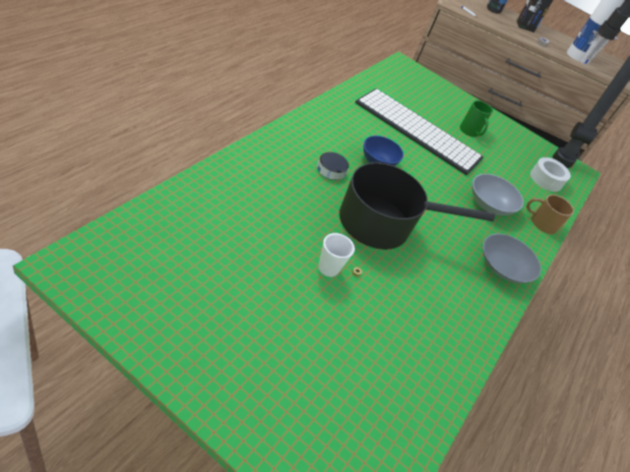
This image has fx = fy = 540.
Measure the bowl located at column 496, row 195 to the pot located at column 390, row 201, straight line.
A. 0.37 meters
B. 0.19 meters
A

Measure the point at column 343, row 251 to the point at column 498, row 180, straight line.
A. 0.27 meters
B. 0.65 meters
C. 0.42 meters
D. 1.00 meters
B

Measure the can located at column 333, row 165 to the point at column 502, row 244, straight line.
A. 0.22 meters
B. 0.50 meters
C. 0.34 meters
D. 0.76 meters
B

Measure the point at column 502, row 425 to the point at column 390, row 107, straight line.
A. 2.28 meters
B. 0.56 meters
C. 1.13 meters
C

